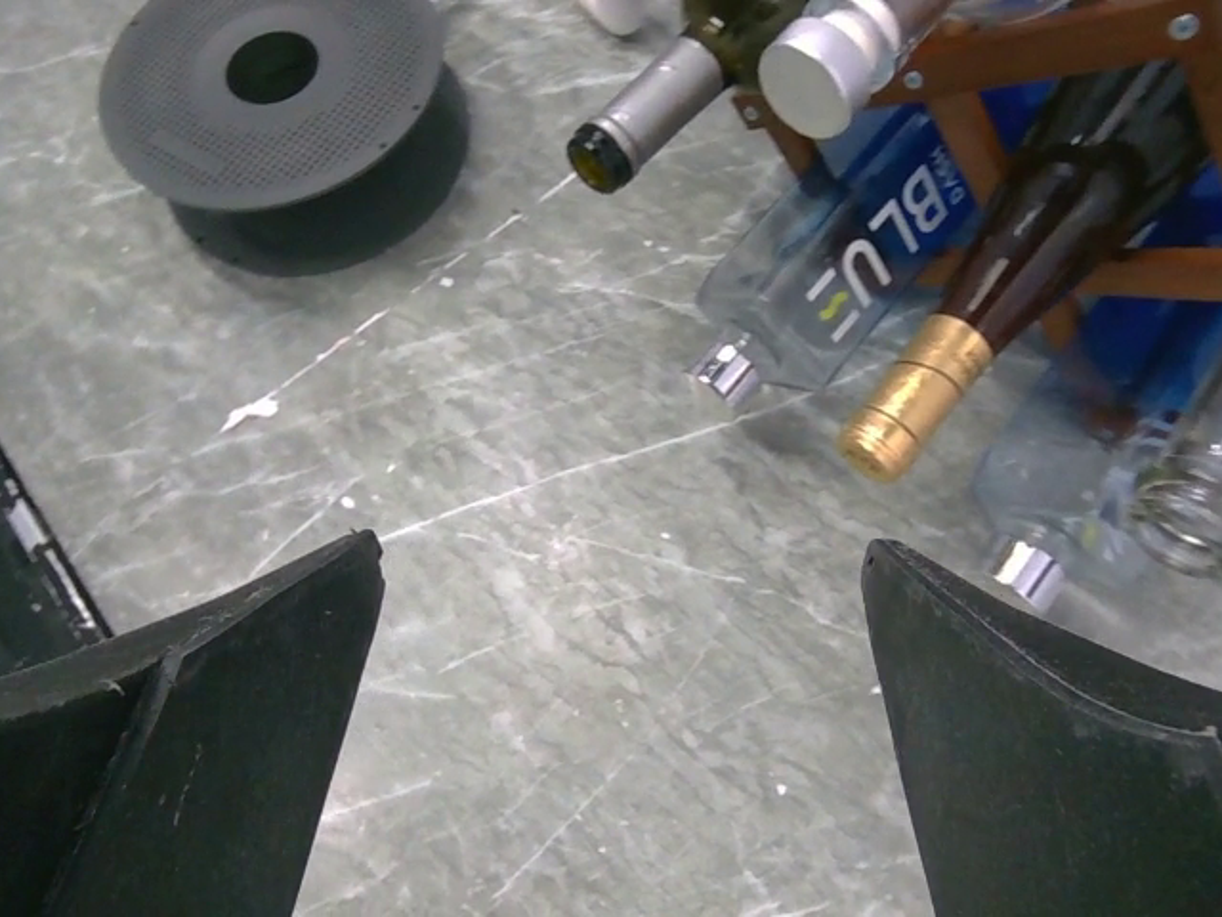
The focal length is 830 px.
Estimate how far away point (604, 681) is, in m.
0.408
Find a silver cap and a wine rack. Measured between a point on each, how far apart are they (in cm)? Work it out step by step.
Silver cap: pixel (1024, 568), depth ~ 33.7 cm
Wine rack: pixel (1114, 42), depth ~ 27.0 cm
Gap across the image ~ 18.2 cm
Depth gap = 33.7 - 27.0 = 6.7 cm
Distance = sqrt(gap across the image**2 + depth gap**2) = sqrt(18.2**2 + 6.7**2) = 19.4 cm
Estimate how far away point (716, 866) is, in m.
0.377
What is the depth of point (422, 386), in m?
0.469
